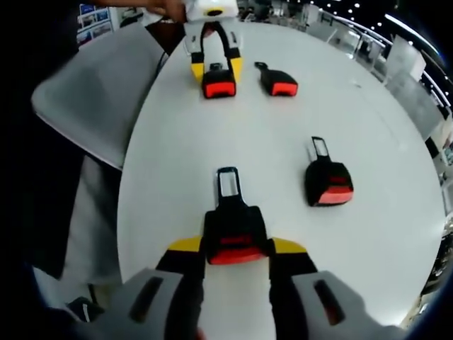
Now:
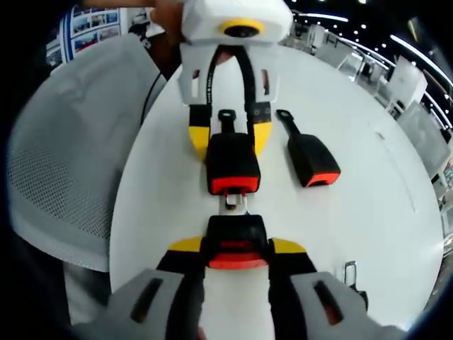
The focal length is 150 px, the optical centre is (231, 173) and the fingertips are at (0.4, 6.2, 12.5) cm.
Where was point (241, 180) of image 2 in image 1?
[224, 86]
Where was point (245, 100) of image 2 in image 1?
[224, 51]
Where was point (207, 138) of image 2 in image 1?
[202, 70]
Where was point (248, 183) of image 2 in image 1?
[228, 88]
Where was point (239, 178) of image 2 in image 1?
[222, 85]
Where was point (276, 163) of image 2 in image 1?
[252, 89]
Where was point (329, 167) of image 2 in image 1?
[288, 81]
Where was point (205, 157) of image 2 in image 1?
[202, 83]
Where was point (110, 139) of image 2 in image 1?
[125, 100]
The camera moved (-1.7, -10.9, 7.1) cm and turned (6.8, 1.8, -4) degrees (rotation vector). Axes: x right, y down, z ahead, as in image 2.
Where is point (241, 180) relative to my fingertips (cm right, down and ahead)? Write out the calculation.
In image 1: (224, 86)
Lens distortion: too large to triangulate
Depth by eye ~ 13.5 cm
Right of the camera = (x - centre x) * depth / focal length = (241 - 231) * 13.5 / 150 = 0.9 cm
Down from the camera = (y - centre y) * depth / focal length = (180 - 173) * 13.5 / 150 = 0.6 cm
Offset = (right, down, depth) - fingertips = (0.9, 0.6, 13.5) - (0.4, 6.2, 12.5) = (0.5, -5.6, 1.0) cm
Would the fingertips close on that exact spot? no
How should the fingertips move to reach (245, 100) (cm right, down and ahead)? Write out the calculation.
In image 1: (224, 51)
Lens distortion: too large to triangulate
Depth by eye ~ 14.1 cm
Right of the camera ~ 1.5 cm
Down from the camera ~ -7.4 cm
Offset = (right, down, depth) - fingertips = (1.5, -7.4, 14.1) - (0.4, 6.2, 12.5) = (1.1, -13.6, 1.6) cm
Would the fingertips close on that exact spot? no
